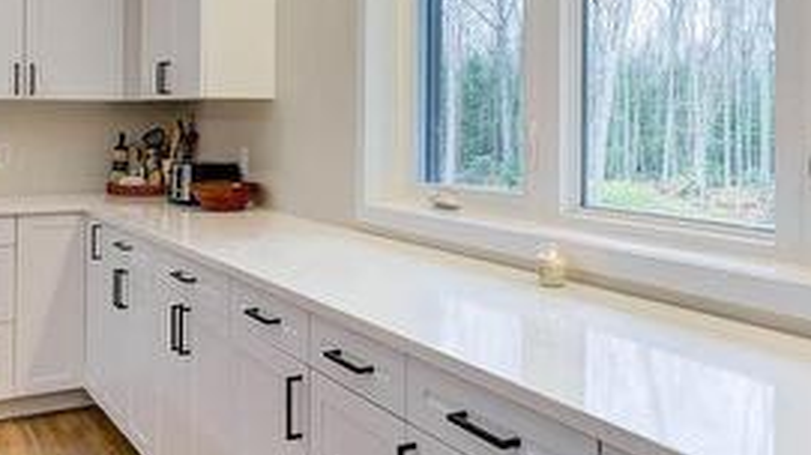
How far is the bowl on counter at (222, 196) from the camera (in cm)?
335.4
